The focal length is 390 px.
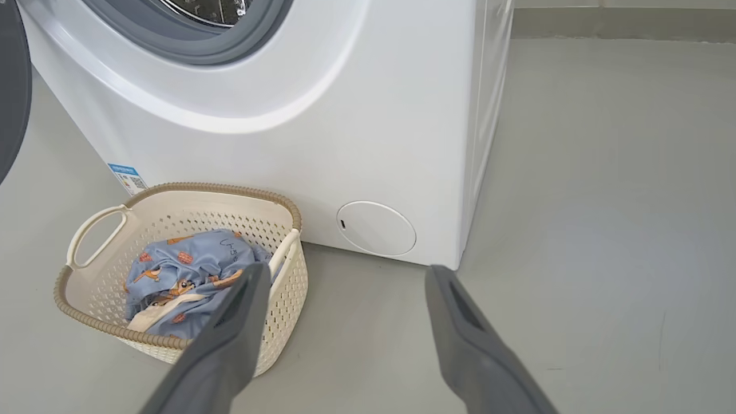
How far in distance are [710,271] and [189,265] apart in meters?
0.608

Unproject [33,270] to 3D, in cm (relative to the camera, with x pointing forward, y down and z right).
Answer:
(63.7, 11.3, -59.4)

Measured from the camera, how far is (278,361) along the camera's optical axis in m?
0.456

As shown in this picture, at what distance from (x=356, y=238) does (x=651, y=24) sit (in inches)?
31.72

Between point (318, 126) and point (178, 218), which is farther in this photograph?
point (178, 218)

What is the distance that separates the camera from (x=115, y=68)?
0.460m

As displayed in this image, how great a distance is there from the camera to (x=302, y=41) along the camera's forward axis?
0.358 metres

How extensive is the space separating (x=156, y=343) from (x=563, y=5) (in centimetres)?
98.0

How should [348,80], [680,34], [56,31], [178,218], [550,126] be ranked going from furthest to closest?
[680,34]
[550,126]
[178,218]
[56,31]
[348,80]

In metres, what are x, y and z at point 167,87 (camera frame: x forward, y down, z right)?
(0.456, -0.146, -0.243)

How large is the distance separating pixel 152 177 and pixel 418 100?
17.82 inches

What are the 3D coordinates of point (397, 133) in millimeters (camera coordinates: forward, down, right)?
(372, -69, 28)

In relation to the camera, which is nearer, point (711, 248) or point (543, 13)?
point (711, 248)

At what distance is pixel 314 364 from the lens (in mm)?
450

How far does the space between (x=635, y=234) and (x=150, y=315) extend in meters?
0.609

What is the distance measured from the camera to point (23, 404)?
18.04 inches

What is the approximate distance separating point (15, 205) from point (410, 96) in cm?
93.9

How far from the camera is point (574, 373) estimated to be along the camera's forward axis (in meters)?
0.403

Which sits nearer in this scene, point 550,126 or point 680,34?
point 550,126

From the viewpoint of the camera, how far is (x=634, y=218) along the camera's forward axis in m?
0.533

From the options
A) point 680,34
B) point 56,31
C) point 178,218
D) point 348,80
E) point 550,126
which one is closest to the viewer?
point 348,80

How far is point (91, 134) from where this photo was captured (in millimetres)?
566

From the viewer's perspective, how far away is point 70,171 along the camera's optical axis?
85.5cm
